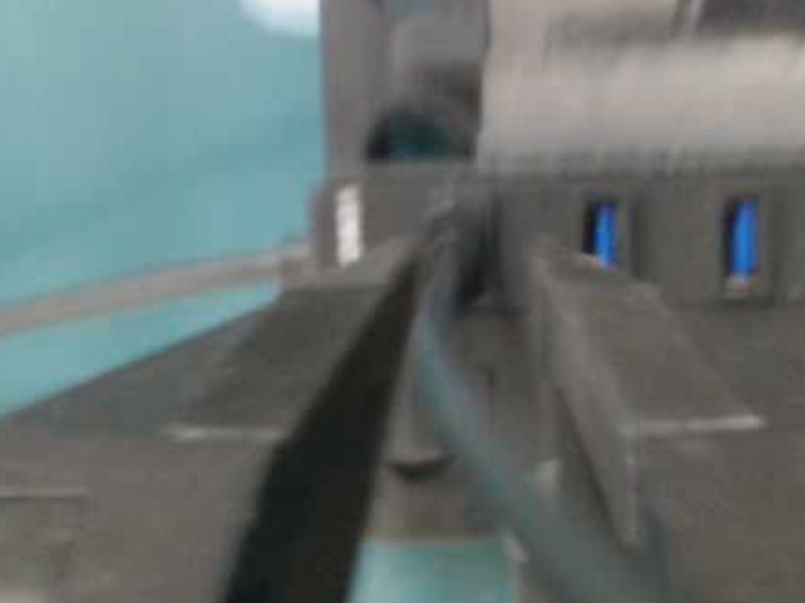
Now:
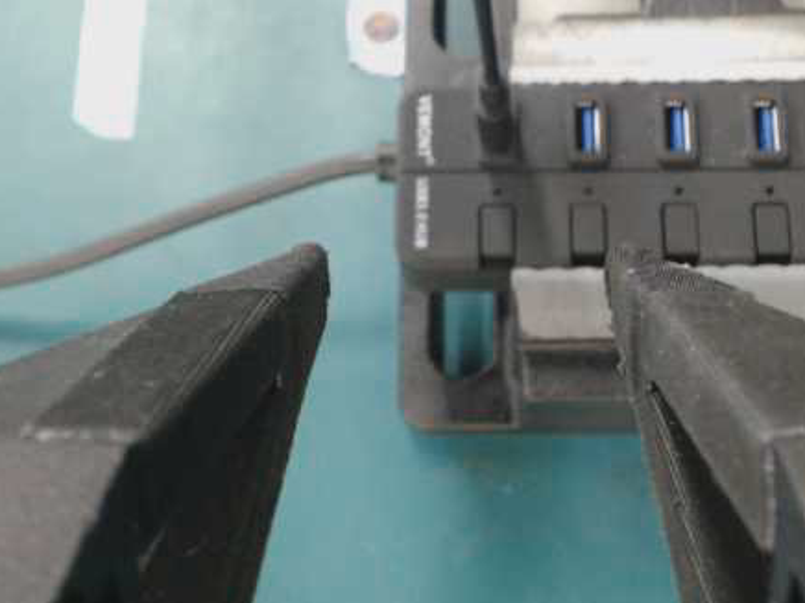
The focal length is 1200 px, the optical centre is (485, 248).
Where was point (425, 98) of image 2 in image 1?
[349, 193]
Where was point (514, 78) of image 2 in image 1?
[487, 147]
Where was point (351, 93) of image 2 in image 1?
[245, 48]
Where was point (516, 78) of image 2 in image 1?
[490, 147]
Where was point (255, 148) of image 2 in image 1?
[113, 139]
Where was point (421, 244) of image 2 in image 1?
hidden
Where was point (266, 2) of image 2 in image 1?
out of view
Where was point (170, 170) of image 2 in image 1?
out of view
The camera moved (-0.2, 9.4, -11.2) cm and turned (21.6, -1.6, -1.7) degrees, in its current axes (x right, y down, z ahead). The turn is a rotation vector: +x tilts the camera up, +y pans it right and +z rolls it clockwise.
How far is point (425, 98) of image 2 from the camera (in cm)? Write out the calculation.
Same point in image 1: (349, 193)
Lens distortion: small
Without the rotation = (349, 193) rotated by (-21.6, 1.6, 1.7) degrees = (371, 656)
Disparity in y = 656 - 98 = 558 px
Pixels from centre = 656 - 248 = 408 px
Depth = (focal length * move down - pixels from centre * move ahead) / disparity = (1200 * 9.4 - 408 * (-11.2)) / 558 = (11280 - (-4569.6)) / 558 = 15849.6 / 558 = 28.4 cm
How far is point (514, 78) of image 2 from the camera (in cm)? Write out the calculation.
Same point in image 1: (487, 147)
Lens distortion: small
Without the rotation = (487, 147) rotated by (-21.6, 1.6, 1.7) degrees = (518, 611)
Disparity in y = 611 - 78 = 533 px
Pixels from centre = 611 - 248 = 363 px
Depth = (focal length * move down - pixels from centre * move ahead) / disparity = (1200 * 9.4 - 363 * (-11.2)) / 533 = (11280 - (-4065.6)) / 533 = 15345.6 / 533 = 28.8 cm
